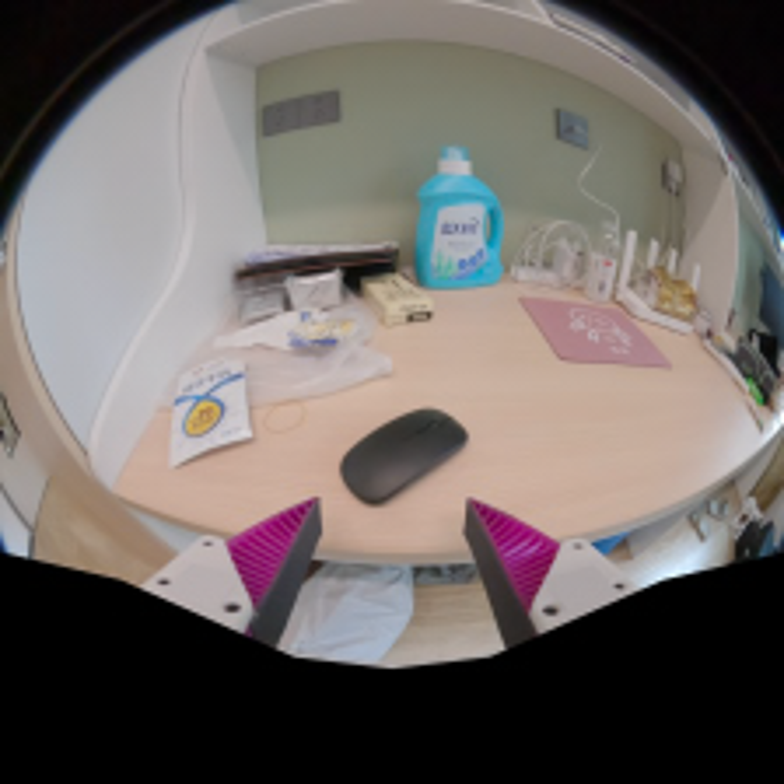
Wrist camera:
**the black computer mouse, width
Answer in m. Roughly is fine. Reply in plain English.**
I'd estimate 0.05 metres.

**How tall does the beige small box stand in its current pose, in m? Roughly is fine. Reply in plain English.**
Its top is 0.03 metres up.

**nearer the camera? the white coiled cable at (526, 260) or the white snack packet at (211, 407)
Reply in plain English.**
Pretty sure it's the white snack packet.

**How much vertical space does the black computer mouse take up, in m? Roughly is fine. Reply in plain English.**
It stands 0.02 metres high.

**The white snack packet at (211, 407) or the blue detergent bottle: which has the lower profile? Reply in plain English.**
The white snack packet is less tall.

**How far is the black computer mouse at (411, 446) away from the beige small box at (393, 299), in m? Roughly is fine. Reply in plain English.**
Just about 0.26 metres.

